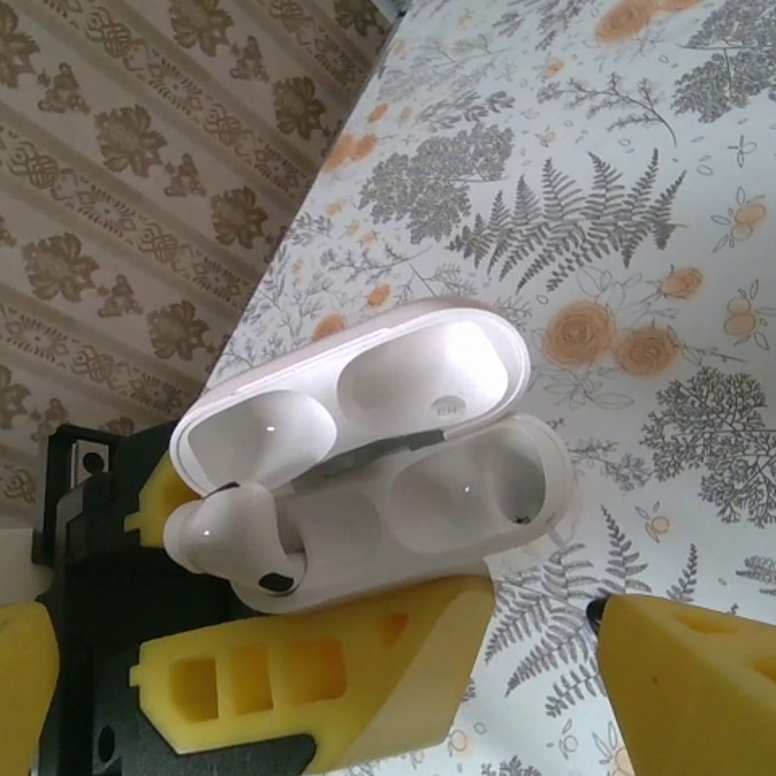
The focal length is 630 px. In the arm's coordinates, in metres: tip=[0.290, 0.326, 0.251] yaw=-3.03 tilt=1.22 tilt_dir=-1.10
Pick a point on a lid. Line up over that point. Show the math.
Lid: pixel (348, 388)
Where the gripper would land: (378, 642)
Gap right in the image ≈ 0.015 m, after correcting for the viewing angle (in raw pixels, the point is left of the landing spot)
Gap up in the image ≈ 0.030 m
Image right, in the arm's axes = (cos(yaw), sin(yaw)) = (cos(-3.03), sin(-3.03)) = (-0.994, -0.111)
Image up, in the arm's axes = (-sin(yaw), cos(yaw)) = (0.111, -0.994)
Move = gap right * image right + gap up * image up = 0.015 * (-0.994, -0.111) + 0.030 * (0.111, -0.994) = (-0.012, -0.031) m
Target = tip + move = (0.290, 0.326) + (-0.012, -0.031) = (0.278, 0.295) m
Length of the move = sqrt((-0.012)^2 + (-0.031)^2) = 0.033 m
Lined up to begin with (within 0.02 m)? 0.033 >= 0.02, so no
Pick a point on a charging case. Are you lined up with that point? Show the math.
Charging case: pixel (477, 501)
Where the gripper would land: (378, 642)
Gap right in the image ≈ 0.021 m
Gap up in the image ≈ 0.017 m
Image right, in the arm's axes = (cos(yaw), sin(yaw)) = (cos(-3.03), sin(-3.03)) = (-0.994, -0.111)
Image up, in the arm's axes = (-sin(yaw), cos(yaw)) = (0.111, -0.994)
Move = gap right * image right + gap up * image up = 0.021 * (-0.994, -0.111) + 0.017 * (0.111, -0.994) = (-0.019, -0.019) m
Target = tip + move = (0.290, 0.326) + (-0.019, -0.019) = (0.271, 0.307) m
Length of the move = sqrt((-0.019)^2 + (-0.019)^2) = 0.027 m
Lined up (within 0.02 m)? 0.027 >= 0.02, so no
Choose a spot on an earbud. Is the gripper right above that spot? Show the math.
Earbud: pixel (227, 542)
Where the gripper would land: (378, 642)
Gap right in the image ≈ -0.009 m
Gap up in the image ≈ 0.012 m
Image right, in the arm's axes = (cos(yaw), sin(yaw)) = (cos(-3.03), sin(-3.03)) = (-0.994, -0.111)
Image up, in the arm's axes = (-sin(yaw), cos(yaw)) = (0.111, -0.994)
Move = gap right * image right + gap up * image up = -0.009 * (-0.994, -0.111) + 0.012 * (0.111, -0.994) = (0.010, -0.011) m
Target = tip + move = (0.290, 0.326) + (0.010, -0.011) = (0.300, 0.315) m
Length of the move = sqrt(0.010^2 + (-0.011)^2) = 0.015 m
Lined up (within 0.02 m)? 0.015 < 0.02, so yes
